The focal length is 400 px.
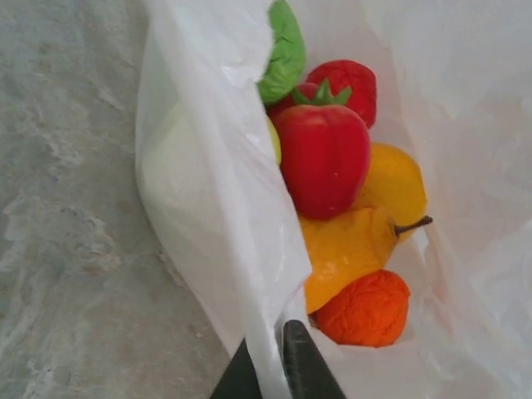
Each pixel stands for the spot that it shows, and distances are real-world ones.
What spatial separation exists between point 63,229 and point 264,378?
0.138 meters

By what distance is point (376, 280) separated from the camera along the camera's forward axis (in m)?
0.247

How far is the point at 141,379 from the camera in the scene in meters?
0.179

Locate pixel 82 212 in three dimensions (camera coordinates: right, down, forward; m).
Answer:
(-0.083, 0.006, 0.183)

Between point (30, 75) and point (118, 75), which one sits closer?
point (30, 75)

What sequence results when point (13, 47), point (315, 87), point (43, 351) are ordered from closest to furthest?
point (43, 351) → point (13, 47) → point (315, 87)

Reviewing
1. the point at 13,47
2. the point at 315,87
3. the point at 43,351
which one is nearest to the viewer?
the point at 43,351

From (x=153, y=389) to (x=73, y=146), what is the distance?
0.118m

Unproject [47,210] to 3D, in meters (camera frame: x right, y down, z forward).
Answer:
(-0.093, 0.005, 0.173)

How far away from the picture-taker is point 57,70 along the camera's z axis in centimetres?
19.4

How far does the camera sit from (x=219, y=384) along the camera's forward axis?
0.071m

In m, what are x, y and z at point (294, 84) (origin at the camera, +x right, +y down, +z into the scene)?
(0.017, -0.069, 0.243)

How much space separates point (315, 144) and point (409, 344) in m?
0.144

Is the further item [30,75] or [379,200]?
[379,200]

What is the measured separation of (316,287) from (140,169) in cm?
10.7

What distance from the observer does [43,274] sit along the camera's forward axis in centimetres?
16.4

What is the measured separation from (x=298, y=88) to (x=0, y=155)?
0.172m

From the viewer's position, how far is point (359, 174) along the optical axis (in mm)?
216

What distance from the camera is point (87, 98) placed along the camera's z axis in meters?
0.202

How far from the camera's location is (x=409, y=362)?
24.2cm

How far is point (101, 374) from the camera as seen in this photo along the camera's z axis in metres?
0.168

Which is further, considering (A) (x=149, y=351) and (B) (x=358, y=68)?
(B) (x=358, y=68)

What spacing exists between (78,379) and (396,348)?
0.181m
